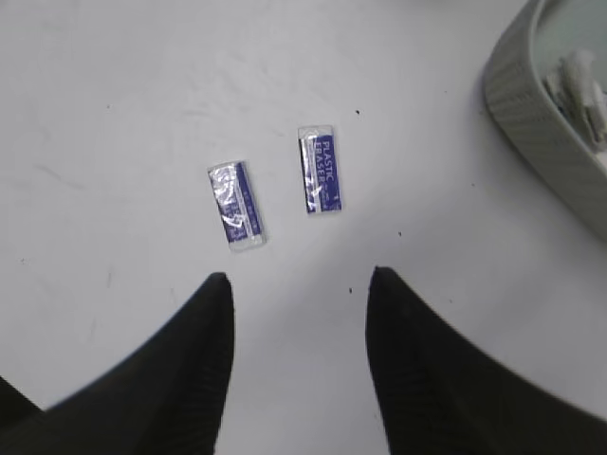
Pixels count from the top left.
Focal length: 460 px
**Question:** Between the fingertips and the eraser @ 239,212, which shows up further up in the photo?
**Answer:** the eraser @ 239,212

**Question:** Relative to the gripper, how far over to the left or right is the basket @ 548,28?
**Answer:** right: 5.5 inches

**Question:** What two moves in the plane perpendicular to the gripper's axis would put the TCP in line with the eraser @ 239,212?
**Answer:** left: 1.3 inches / down: 1.4 inches

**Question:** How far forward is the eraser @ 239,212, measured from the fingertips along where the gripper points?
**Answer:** around 5.5 inches

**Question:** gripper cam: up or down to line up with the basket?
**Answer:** up

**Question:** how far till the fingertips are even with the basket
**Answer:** around 6.7 inches

